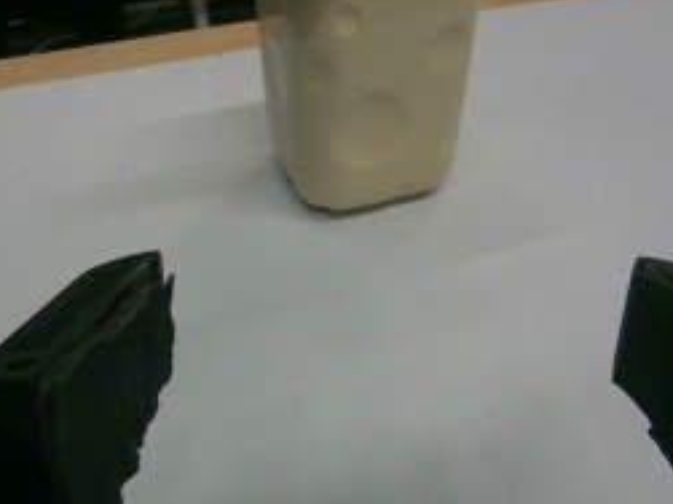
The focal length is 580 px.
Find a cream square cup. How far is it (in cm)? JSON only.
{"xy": [365, 41], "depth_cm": 22.1}
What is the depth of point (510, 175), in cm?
30.8
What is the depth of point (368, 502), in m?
0.18
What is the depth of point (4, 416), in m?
0.06
